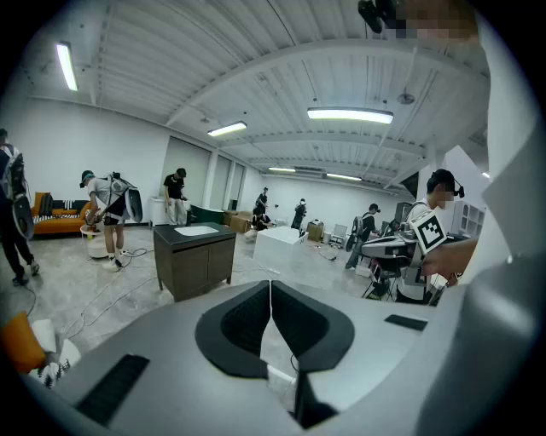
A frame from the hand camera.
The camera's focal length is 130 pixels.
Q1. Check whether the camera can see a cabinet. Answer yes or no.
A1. Yes.

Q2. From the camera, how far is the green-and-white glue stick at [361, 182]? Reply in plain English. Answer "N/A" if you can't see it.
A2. N/A

